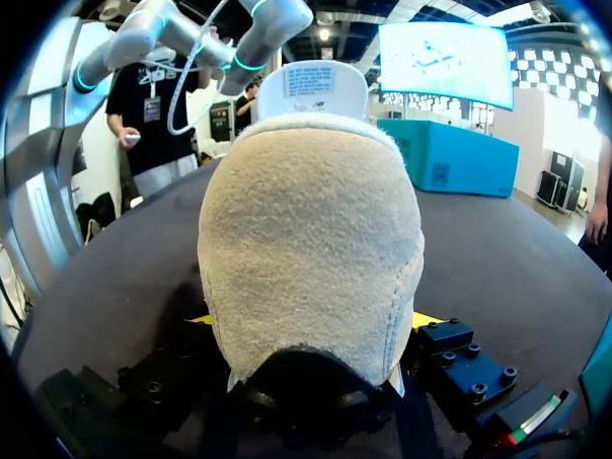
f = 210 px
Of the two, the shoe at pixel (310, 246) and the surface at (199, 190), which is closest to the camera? The shoe at pixel (310, 246) is closer to the camera.
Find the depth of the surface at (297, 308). Roughly 54 millimetres from the viewpoint.
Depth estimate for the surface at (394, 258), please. About 57 millimetres from the camera.
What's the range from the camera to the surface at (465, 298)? Maybe 135 millimetres.
